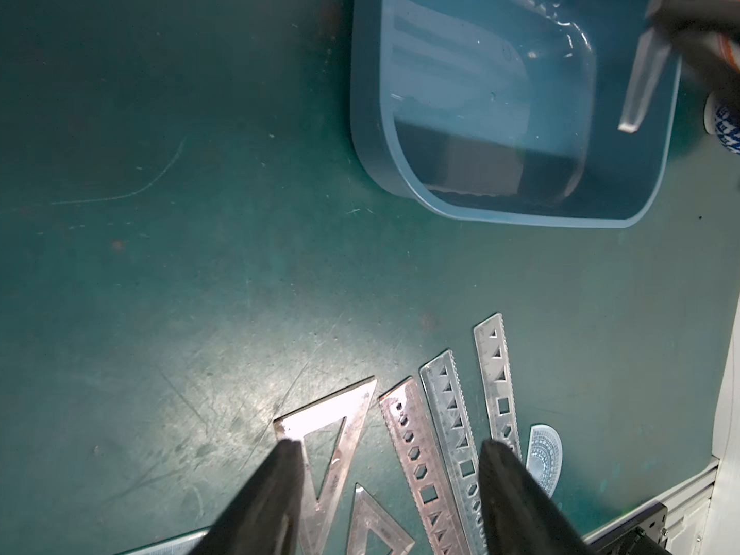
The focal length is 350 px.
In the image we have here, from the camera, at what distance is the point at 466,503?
11.97 inches

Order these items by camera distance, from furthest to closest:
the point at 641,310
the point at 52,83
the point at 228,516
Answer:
the point at 641,310, the point at 52,83, the point at 228,516

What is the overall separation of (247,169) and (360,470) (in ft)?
0.655

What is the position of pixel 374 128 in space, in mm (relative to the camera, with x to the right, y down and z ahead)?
(3, -63, 154)

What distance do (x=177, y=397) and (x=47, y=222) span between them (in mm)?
94

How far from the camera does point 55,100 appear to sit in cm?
14.9

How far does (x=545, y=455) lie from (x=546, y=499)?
337 mm

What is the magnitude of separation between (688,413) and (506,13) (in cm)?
59.3

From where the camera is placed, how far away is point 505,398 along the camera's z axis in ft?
1.001

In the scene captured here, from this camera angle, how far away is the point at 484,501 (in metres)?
0.088

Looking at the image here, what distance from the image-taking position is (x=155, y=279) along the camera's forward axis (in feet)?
0.578

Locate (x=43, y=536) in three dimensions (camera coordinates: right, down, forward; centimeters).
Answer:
(-15.2, 11.3, 17.6)

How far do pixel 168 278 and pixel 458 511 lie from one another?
0.940 feet

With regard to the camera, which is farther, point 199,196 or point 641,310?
point 641,310

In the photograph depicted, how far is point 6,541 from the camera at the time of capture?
17.0 centimetres

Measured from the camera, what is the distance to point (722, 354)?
0.522 meters

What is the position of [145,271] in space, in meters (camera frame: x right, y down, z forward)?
(-0.107, -0.003, 0.173)

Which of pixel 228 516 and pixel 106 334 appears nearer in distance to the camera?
pixel 228 516

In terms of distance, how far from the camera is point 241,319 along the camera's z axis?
196 mm

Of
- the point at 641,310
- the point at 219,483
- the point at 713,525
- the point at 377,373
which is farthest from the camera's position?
the point at 713,525

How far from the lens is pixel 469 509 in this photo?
307mm

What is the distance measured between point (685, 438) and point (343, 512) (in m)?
0.569

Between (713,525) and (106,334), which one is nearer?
(106,334)
